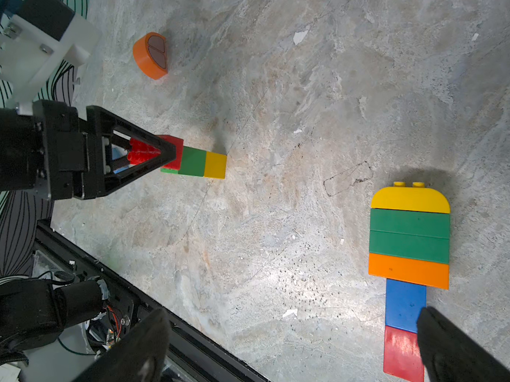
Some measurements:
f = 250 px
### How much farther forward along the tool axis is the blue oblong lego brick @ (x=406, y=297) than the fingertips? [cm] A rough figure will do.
9 cm

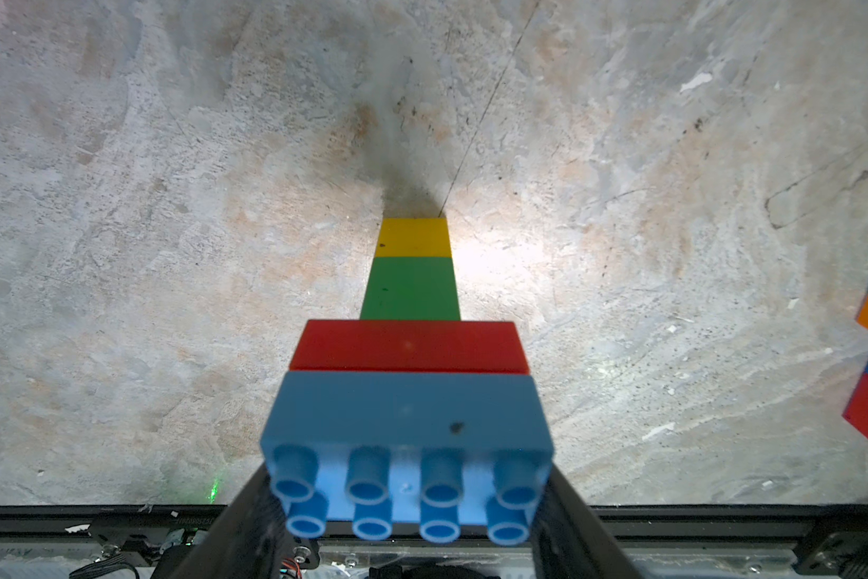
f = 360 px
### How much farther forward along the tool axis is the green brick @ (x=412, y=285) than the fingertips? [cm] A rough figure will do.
5 cm

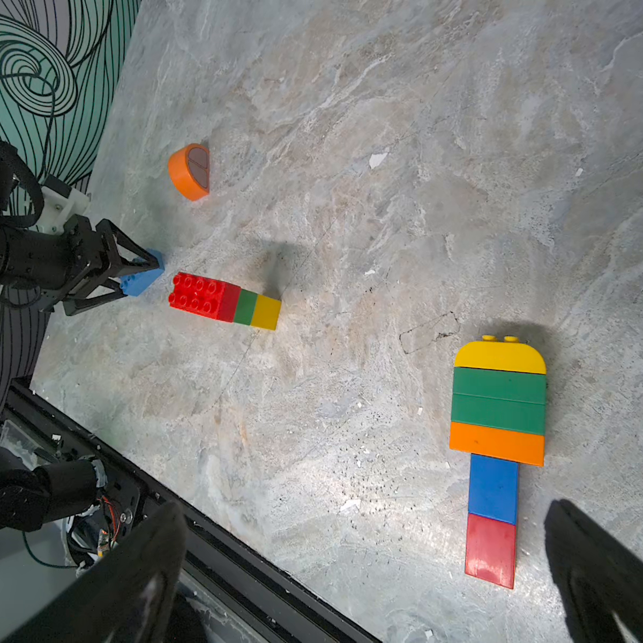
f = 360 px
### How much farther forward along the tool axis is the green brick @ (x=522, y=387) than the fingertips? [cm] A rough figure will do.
15 cm

